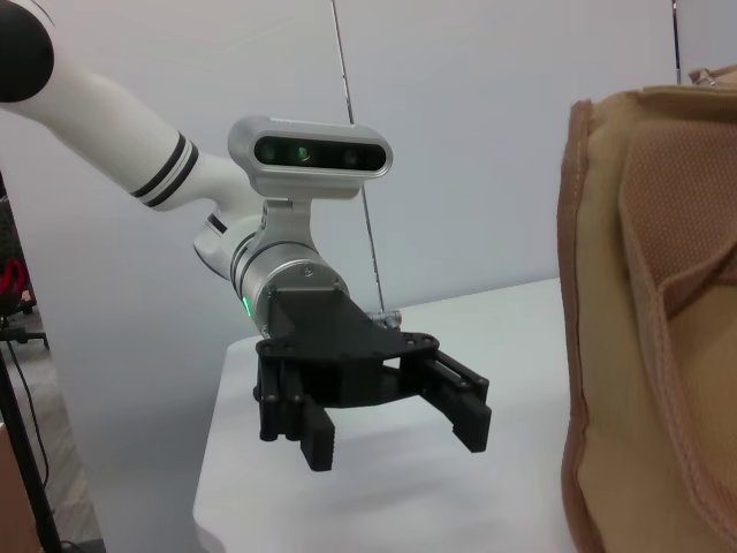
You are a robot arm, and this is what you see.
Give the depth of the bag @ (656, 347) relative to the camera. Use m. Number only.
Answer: 0.261
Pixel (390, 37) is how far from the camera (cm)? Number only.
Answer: 80.8
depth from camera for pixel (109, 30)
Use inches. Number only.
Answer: 30.1
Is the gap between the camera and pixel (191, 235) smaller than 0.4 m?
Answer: no
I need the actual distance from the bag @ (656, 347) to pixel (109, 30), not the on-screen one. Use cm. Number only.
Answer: 70.3
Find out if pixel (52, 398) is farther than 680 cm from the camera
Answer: no
